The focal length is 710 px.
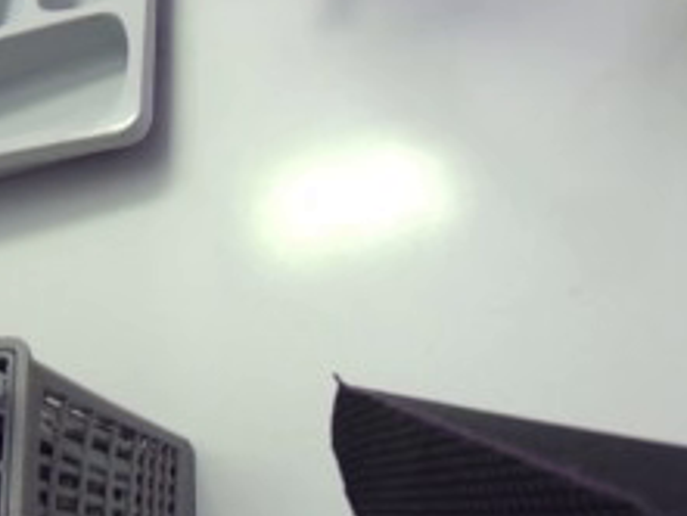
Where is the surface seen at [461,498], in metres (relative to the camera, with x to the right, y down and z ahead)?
(0.014, 0.026, 0.075)

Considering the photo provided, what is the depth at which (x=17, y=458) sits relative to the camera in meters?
0.15

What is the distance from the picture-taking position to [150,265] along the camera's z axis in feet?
1.01

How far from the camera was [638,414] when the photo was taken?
240 mm

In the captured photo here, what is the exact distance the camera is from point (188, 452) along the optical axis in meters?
0.26

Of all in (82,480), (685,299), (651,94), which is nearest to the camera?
(82,480)

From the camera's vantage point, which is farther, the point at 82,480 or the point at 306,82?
the point at 306,82

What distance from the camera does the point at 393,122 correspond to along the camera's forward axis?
1.020 feet

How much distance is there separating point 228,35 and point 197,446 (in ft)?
0.69

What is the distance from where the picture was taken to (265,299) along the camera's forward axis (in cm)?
29.0

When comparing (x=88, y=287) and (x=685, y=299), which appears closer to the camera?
(x=685, y=299)

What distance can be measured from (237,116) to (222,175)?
3.3 cm

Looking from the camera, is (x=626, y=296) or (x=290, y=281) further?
(x=290, y=281)

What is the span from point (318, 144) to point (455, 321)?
0.10m

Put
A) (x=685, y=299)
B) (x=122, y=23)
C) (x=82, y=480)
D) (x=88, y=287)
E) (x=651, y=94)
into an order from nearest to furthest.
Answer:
(x=82, y=480) < (x=685, y=299) < (x=651, y=94) < (x=88, y=287) < (x=122, y=23)

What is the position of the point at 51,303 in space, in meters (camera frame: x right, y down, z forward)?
(-0.137, 0.022, 0.312)

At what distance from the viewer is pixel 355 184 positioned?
0.30 m

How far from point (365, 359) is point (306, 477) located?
0.05 meters

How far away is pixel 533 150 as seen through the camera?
11.42 inches

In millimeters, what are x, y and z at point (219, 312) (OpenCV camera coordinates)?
(-52, 23, 292)

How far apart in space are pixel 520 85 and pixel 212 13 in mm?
172

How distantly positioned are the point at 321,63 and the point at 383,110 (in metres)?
0.04

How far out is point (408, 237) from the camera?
28.8cm
